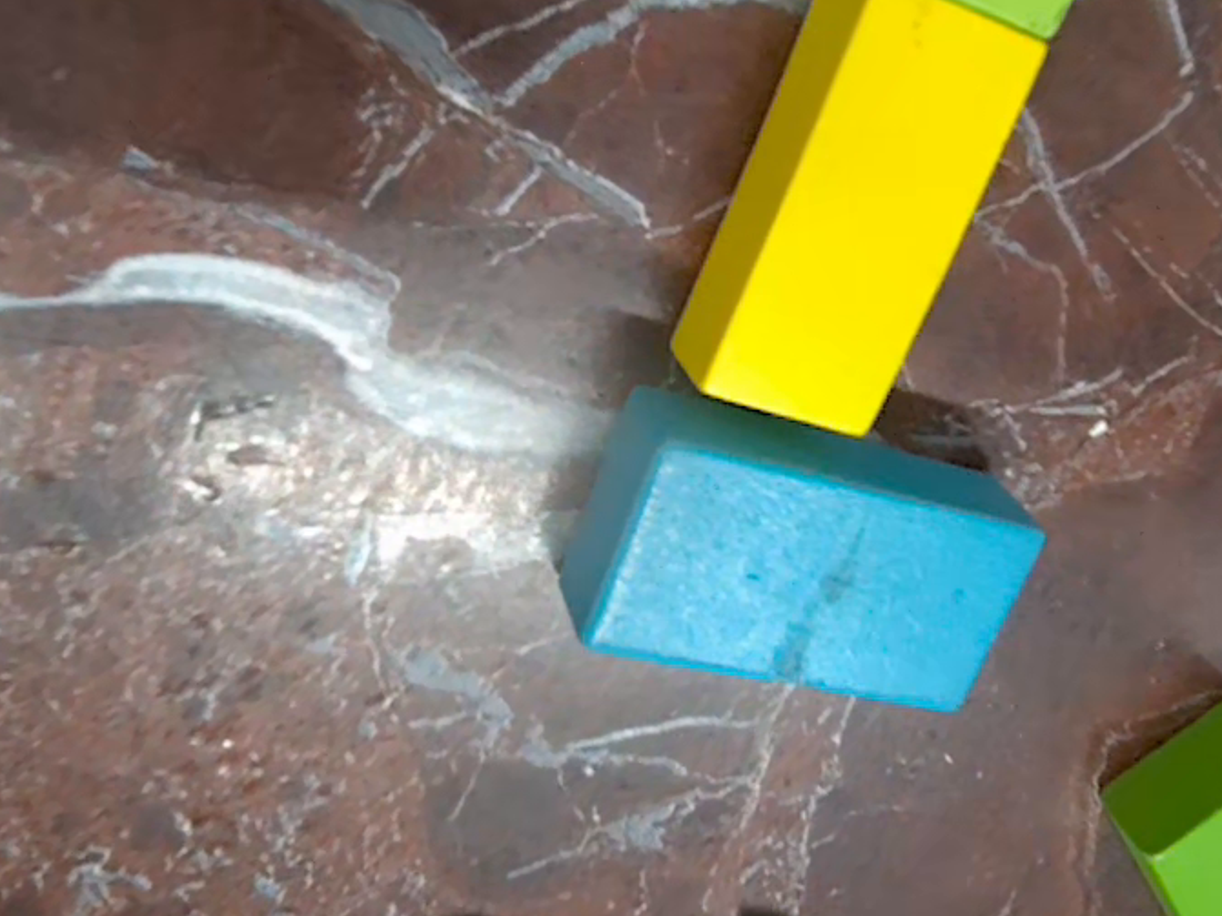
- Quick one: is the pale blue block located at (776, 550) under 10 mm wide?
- No
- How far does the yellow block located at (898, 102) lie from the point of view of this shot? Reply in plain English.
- Depth: 140 mm.
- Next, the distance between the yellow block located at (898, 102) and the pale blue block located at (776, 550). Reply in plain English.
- Best guess: 55 mm.
